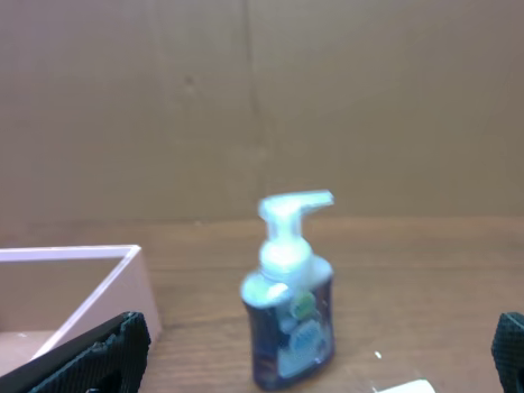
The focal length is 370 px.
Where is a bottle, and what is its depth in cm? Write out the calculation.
Pixel: (287, 286)
Edge pixels: (241, 290), (330, 290)
Size in the image = 330 - 241 = 89 px
Physical size ≈ 7.4 cm
Distance = focal length × physical size / size in the image = 370 × 7.4 / 89 = 30.8 cm
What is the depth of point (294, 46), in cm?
54.2
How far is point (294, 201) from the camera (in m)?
0.278
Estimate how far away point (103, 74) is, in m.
0.564
